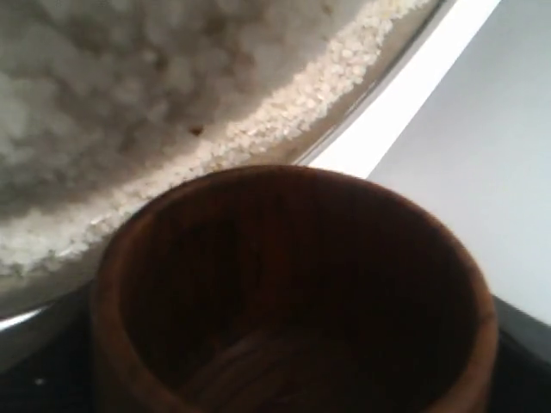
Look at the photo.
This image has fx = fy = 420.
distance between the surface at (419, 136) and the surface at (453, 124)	31 mm
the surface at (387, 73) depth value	158 mm
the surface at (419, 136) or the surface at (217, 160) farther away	the surface at (419, 136)
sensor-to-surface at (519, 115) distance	337 mm
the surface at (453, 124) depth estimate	372 mm
